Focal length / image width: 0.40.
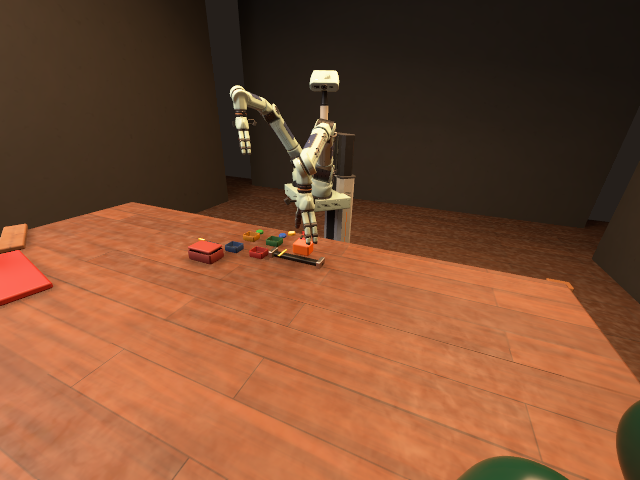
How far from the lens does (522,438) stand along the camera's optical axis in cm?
56.8

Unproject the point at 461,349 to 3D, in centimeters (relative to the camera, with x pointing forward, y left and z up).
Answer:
(78.4, -40.7, -31.5)

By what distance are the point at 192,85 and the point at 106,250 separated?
3.350 meters

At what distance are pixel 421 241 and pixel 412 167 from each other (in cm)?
171.4

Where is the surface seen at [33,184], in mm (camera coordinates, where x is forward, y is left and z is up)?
(2417, 2542, 492)

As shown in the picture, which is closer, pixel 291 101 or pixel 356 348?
pixel 356 348

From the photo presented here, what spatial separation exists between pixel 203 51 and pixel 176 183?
188.2 cm

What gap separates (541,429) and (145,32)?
173.76 inches

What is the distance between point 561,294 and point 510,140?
3802 mm

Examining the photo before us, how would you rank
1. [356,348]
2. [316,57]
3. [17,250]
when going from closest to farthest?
[356,348] → [17,250] → [316,57]

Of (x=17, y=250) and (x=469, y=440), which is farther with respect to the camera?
(x=17, y=250)

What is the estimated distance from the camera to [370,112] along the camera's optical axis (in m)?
4.514

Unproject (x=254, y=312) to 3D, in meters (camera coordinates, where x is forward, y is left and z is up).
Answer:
(0.910, 0.219, -0.242)

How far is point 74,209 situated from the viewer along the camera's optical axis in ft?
8.964

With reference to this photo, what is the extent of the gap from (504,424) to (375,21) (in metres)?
5.018

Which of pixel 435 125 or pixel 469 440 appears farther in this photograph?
pixel 435 125

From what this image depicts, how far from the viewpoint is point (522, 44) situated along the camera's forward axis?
11.569 feet

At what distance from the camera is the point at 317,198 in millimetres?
1760

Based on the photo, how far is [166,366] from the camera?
0.708 m

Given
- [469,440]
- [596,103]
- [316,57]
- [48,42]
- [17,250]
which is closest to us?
[469,440]

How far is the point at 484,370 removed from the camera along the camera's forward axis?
2.363 ft

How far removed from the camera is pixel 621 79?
10.864 ft

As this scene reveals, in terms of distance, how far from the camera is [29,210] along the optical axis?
2.423 meters
